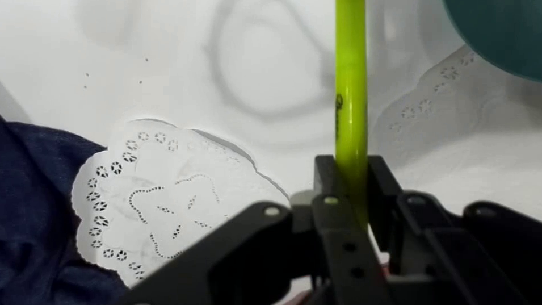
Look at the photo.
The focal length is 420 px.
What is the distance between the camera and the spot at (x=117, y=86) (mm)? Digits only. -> 390
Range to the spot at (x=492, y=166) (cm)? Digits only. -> 37
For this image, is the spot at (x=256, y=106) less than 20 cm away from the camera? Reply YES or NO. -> NO
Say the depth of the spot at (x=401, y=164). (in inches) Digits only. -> 15
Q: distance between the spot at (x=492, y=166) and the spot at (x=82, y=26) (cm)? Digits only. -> 38
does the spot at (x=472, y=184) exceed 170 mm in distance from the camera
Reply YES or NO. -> YES
